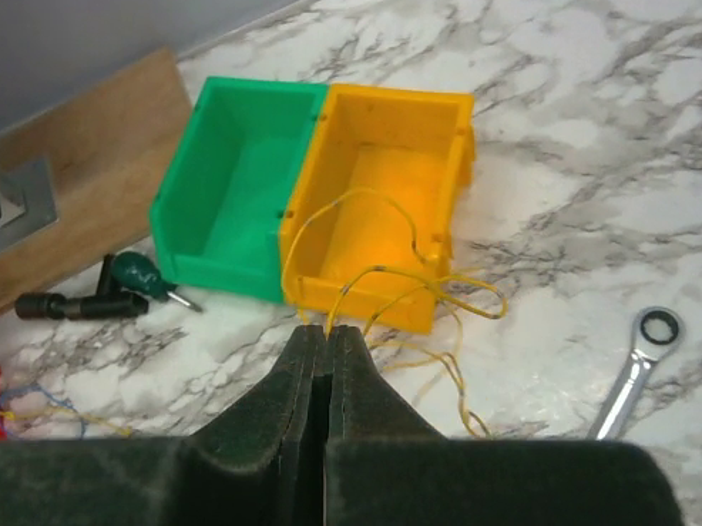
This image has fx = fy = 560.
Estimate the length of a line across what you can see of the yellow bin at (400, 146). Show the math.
Physical size ~ 12.1 cm
Edge pixels: (292, 194), (453, 207)
Apparent size = sqrt((453 - 292)**2 + (207 - 194)**2) = 162 px
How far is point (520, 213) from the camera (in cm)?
46.4
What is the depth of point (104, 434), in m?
0.48
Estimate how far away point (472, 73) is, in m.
0.53
